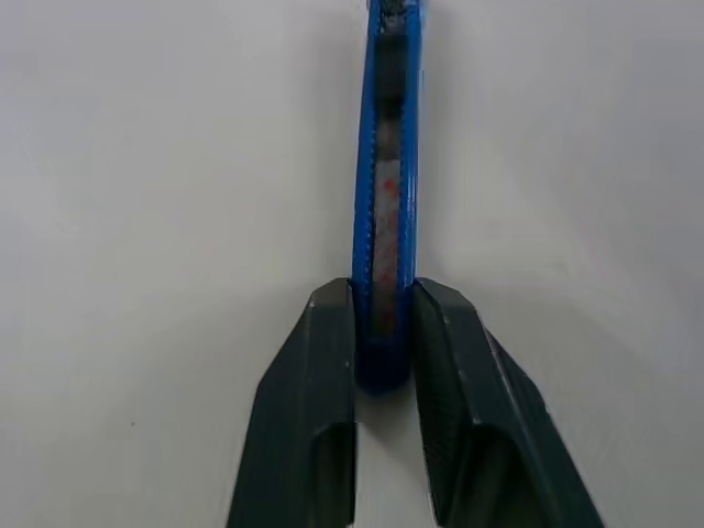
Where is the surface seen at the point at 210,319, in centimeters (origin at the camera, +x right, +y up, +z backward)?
(-3.1, -1.2, -9.7)

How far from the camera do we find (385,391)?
9.1 centimetres

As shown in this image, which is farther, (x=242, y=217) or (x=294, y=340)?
(x=242, y=217)

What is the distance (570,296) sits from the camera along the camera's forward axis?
9.6 centimetres

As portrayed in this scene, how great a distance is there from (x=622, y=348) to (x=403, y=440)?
5.2 cm

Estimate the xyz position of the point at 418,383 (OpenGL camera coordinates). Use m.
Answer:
(0.013, -0.023, -0.085)

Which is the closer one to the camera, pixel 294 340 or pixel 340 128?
pixel 294 340

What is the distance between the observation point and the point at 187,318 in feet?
0.321

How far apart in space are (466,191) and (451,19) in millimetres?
56

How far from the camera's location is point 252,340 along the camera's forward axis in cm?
9.3

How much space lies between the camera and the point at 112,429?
9.2cm

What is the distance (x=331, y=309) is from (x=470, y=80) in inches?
2.90

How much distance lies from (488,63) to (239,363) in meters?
0.100

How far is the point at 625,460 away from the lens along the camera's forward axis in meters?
0.086

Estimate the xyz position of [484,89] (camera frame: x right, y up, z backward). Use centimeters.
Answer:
(3.5, 4.6, -11.2)

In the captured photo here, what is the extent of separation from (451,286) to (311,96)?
6.3cm

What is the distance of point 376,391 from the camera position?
91mm

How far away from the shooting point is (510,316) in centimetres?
9.3

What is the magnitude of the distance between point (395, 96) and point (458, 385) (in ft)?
0.251

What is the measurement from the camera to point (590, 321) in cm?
9.5
